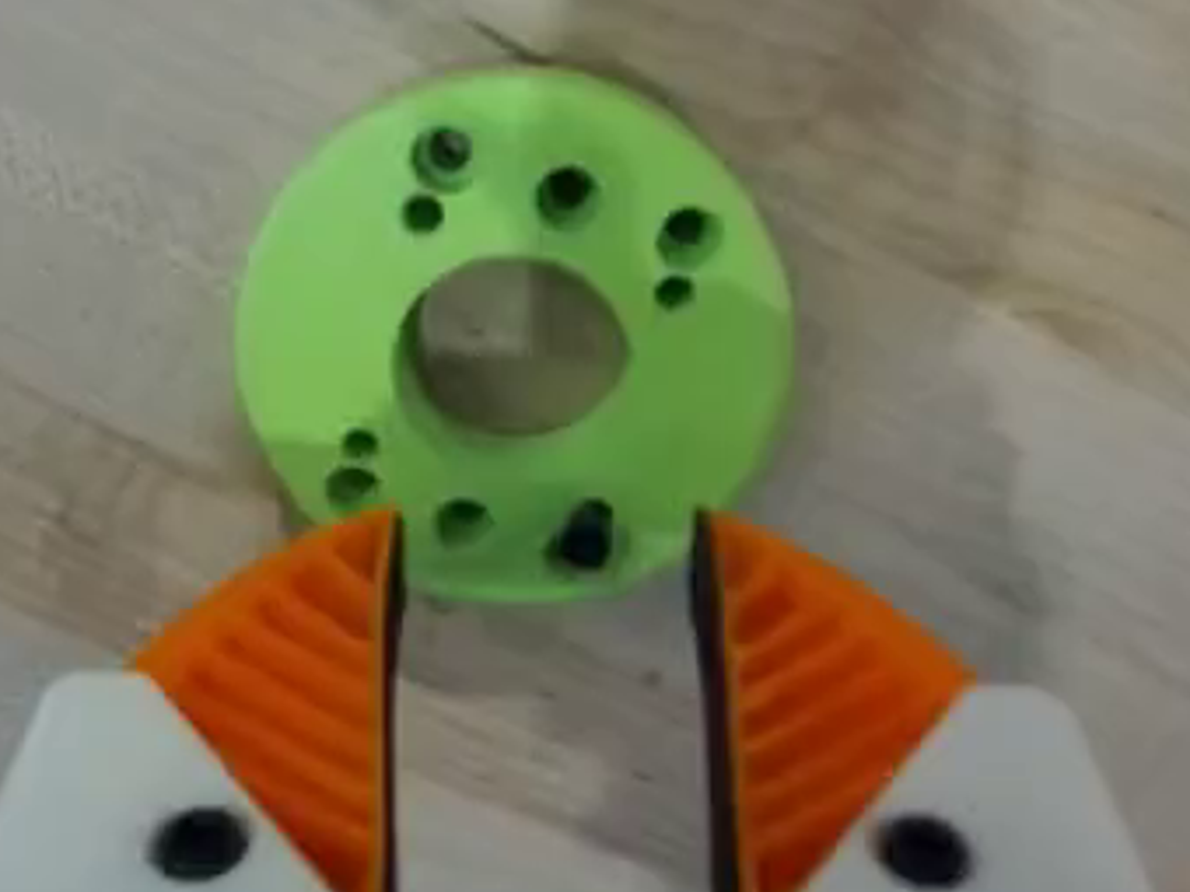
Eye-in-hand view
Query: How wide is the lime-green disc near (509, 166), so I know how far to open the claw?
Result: 8.6 cm
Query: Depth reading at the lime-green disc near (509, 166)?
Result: 18.8 cm
